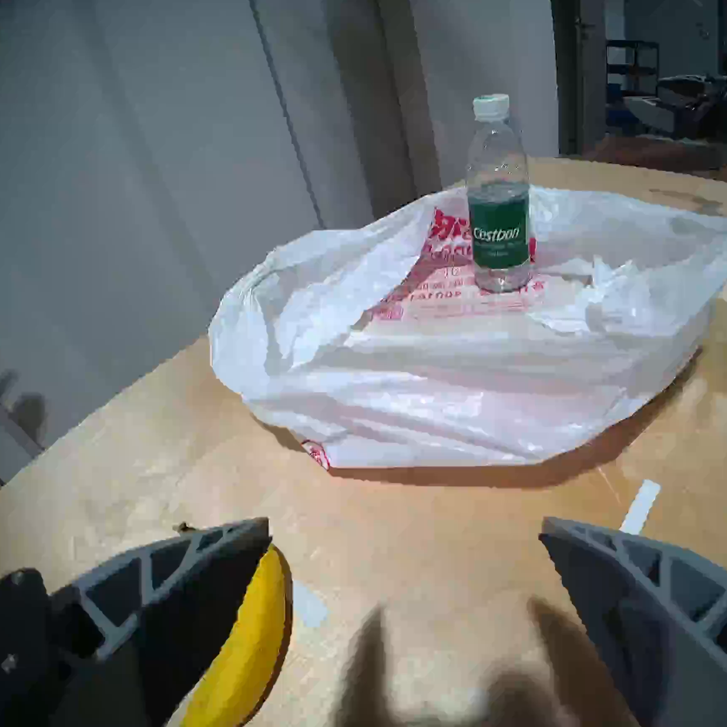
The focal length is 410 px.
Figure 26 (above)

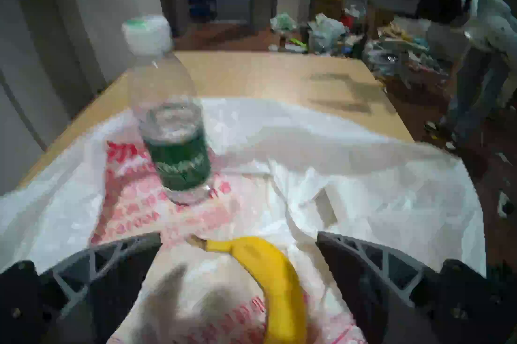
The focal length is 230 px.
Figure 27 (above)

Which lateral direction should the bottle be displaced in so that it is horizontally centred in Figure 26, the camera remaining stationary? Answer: Left
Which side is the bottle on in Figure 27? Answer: Left
